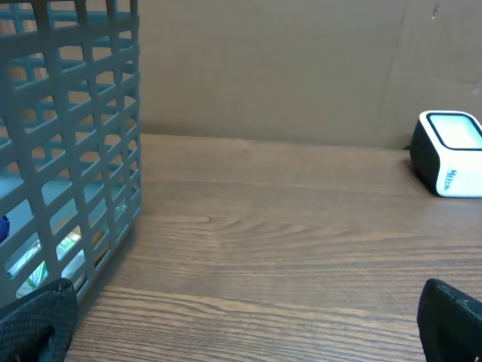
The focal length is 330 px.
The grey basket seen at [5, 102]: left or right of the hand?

Left

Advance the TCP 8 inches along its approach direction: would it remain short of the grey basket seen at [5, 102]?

No

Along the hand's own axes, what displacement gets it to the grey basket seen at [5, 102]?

Left by 4.4 inches, up by 1.5 inches, forward by 3.2 inches

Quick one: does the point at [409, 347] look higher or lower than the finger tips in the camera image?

Lower

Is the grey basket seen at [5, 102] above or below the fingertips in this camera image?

Above

